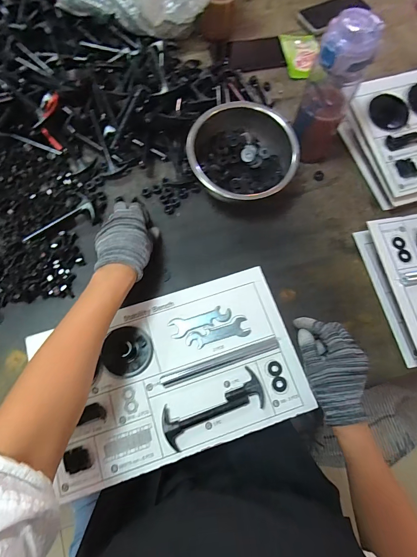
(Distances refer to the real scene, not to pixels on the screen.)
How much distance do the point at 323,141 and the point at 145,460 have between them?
1.909ft

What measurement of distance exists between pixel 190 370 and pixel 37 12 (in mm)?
752

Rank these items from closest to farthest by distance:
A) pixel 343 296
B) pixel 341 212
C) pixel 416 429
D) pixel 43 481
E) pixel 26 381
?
pixel 43 481, pixel 26 381, pixel 343 296, pixel 341 212, pixel 416 429

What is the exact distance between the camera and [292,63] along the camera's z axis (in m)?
0.653

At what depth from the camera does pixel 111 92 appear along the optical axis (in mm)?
573

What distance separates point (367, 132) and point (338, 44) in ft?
0.600

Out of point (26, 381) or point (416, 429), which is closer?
point (26, 381)

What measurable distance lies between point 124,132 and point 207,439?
515 mm

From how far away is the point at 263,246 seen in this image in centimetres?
53.4

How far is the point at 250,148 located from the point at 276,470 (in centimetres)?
52.4

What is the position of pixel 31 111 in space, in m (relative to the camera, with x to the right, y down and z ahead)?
(-0.315, -0.296, 0.561)

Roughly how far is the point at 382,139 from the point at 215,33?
427 millimetres

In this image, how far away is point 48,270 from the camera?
0.469 m

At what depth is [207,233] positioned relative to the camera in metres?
0.540

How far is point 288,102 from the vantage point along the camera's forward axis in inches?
25.41

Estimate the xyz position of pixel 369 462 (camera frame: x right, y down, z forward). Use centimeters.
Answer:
(19.9, 22.7, 37.9)

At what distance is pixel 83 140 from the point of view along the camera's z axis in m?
0.586

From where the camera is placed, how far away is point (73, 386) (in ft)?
1.077

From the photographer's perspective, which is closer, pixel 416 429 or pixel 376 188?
pixel 376 188

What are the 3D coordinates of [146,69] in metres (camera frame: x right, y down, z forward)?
(-0.114, -0.383, 0.586)

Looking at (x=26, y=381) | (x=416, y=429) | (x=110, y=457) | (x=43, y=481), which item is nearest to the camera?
(x=43, y=481)

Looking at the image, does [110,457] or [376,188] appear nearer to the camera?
[110,457]

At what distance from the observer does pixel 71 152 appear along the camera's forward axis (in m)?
0.574
